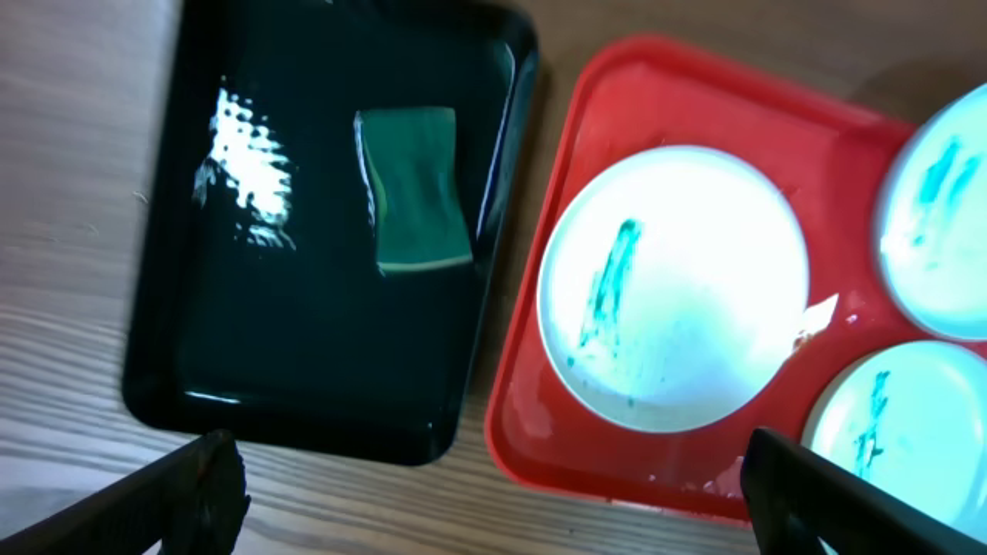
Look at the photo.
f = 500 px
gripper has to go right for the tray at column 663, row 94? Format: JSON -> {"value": true}
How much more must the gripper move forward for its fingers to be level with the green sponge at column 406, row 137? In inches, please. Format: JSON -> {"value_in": 8.3}
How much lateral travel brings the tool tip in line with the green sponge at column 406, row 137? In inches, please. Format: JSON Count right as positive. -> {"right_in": -1.9}
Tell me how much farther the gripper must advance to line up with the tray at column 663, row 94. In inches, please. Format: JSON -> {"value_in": 10.6}
